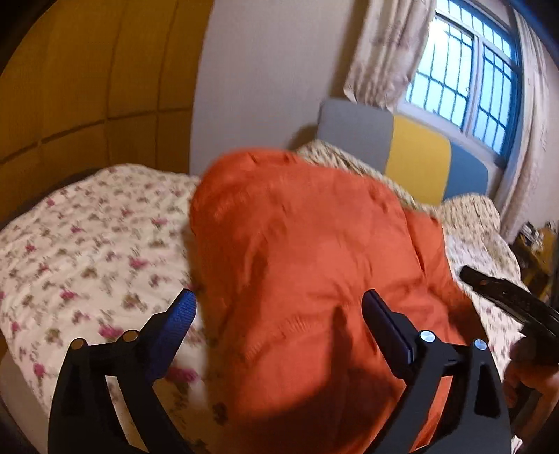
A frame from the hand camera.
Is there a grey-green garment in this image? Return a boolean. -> false
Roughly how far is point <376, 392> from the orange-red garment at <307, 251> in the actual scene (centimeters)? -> 10.3cm or so.
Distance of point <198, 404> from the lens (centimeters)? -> Point <198, 404> sits about 12.6cm away.
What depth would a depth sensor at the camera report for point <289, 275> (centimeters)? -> Roughly 13.5cm.
